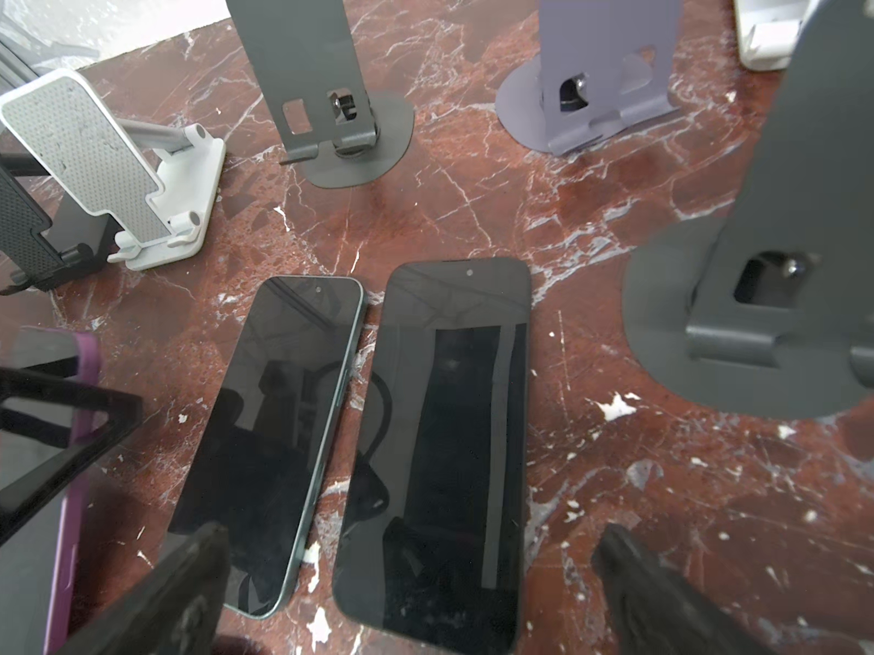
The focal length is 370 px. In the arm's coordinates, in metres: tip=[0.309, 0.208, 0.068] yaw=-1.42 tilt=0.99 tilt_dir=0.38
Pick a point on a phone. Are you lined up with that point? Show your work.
Phone: pixel (430, 549)
Spot straight below the gripper: (449, 540)
Offset right in the picture ≈ -0.008 m
Offset up in the picture ≈ -0.003 m
Picture right, in the arm's axes = (cos(yaw), sin(yaw)) = (cos(-1.42), sin(-1.42)) = (0.150, -0.989)
Picture up, in the arm's axes = (-sin(yaw), cos(yaw)) = (0.989, 0.150)
Move = offset right × picture right + offset up × picture up = -0.008 × (0.150, -0.989) + (-0.003) × (0.989, 0.150) = (-0.004, 0.007) m
Goal = tip + move = (0.309, 0.208) + (-0.004, 0.007) = (0.305, 0.215) m
Length of the move = √((-0.004)² + 0.007²) = 0.008 m
Lined up (within 0.02 m)? 0.008 < 0.02, so yes
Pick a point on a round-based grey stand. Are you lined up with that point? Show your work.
Round-based grey stand: pixel (331, 171)
Spot straight below the gripper: (449, 540)
Offset right in the picture ≈ -0.069 m
Offset up in the picture ≈ 0.209 m
Picture right, in the arm's axes = (cos(yaw), sin(yaw)) = (cos(-1.42), sin(-1.42)) = (0.150, -0.989)
Picture up, in the arm's axes = (-sin(yaw), cos(yaw)) = (0.989, 0.150)
Move = offset right × picture right + offset up × picture up = -0.069 × (0.150, -0.989) + 0.209 × (0.989, 0.150) = (0.196, 0.100) m
Goal = tip + move = (0.309, 0.208) + (0.196, 0.100) = (0.505, 0.308) m
Length of the move = √(0.196² + 0.100²) = 0.220 m
Lined up (within 0.02 m)? 0.220 ≥ 0.02, so no
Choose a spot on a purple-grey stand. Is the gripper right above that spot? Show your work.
Purple-grey stand: pixel (601, 69)
Spot straight below the gripper: (449, 540)
Offset right in the picture ≈ 0.089 m
Offset up in the picture ≈ 0.180 m
Picture right, in the arm's axes = (cos(yaw), sin(yaw)) = (cos(-1.42), sin(-1.42)) = (0.150, -0.989)
Picture up, in the arm's axes = (-sin(yaw), cos(yaw)) = (0.989, 0.150)
Move = offset right × picture right + offset up × picture up = 0.089 × (0.150, -0.989) + 0.180 × (0.989, 0.150) = (0.191, -0.061) m
Goal = tip + move = (0.309, 0.208) + (0.191, -0.061) = (0.500, 0.147) m
Length of the move = √(0.191² + (-0.061)²) = 0.201 m
Lined up (within 0.02 m)? 0.201 ≥ 0.02, so no
